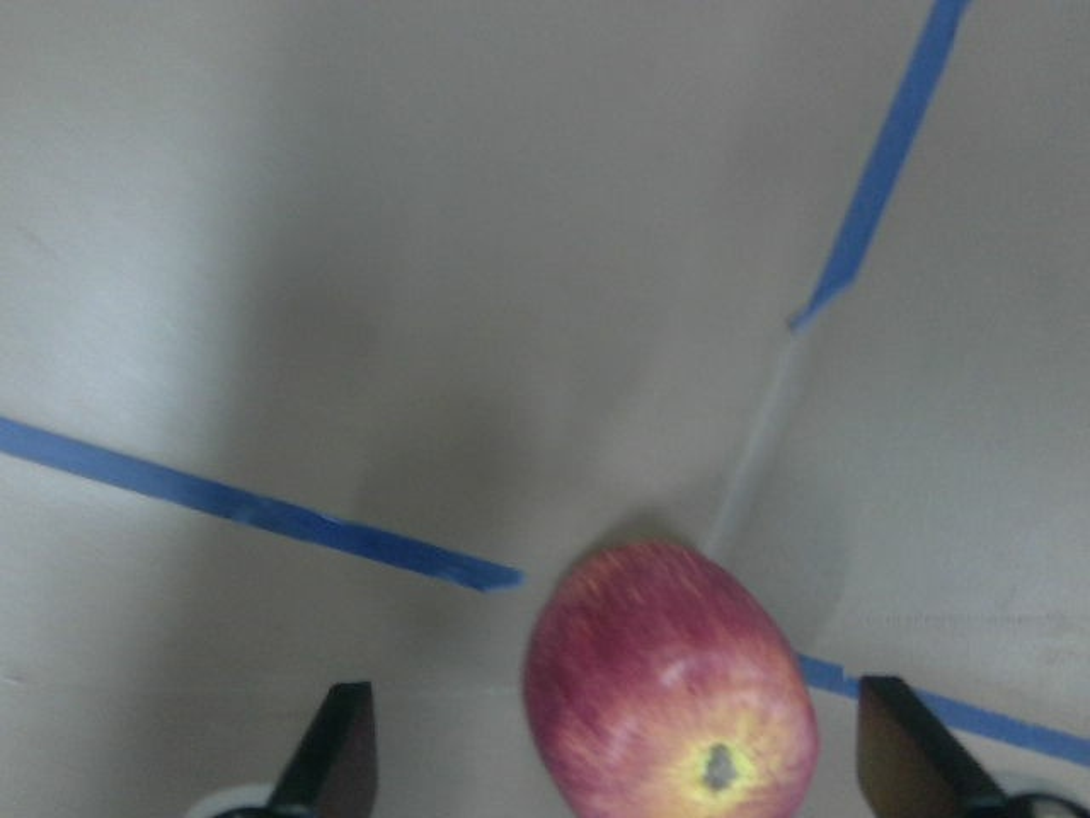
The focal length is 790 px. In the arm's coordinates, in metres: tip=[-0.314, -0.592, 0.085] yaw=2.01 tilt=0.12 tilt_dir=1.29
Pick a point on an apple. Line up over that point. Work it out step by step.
Apple: pixel (670, 680)
Spot straight below the gripper: (571, 563)
Offset right in the image ≈ 0.019 m
Offset up in the image ≈ -0.014 m
Image right, in the arm's axes = (cos(yaw), sin(yaw)) = (cos(2.01), sin(2.01)) = (-0.425, 0.905)
Image up, in the arm's axes = (-sin(yaw), cos(yaw)) = (-0.905, -0.425)
Move = offset right × image right + offset up × image up = 0.019 × (-0.425, 0.905) + (-0.014) × (-0.905, -0.425) = (0.005, 0.023) m
Goal = tip + move = (-0.314, -0.592) + (0.005, 0.023) = (-0.309, -0.569) m
Length of the move = √(0.005² + 0.023²) = 0.024 m
Lined up before moving (within 0.02 m)? 0.024 ≥ 0.02, so no
